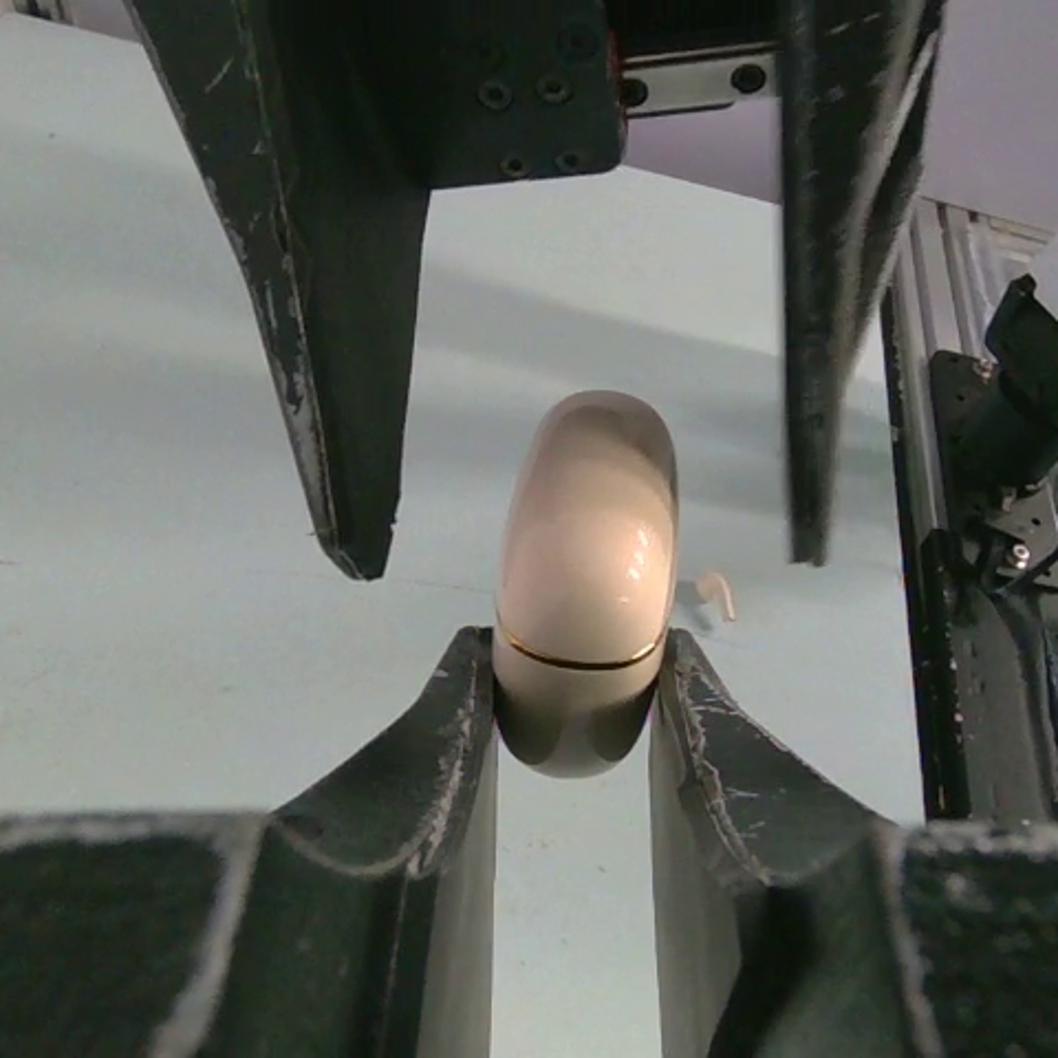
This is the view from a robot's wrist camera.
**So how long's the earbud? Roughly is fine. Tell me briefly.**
close to 5 cm

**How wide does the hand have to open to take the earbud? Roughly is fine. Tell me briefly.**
Just about 2 cm.

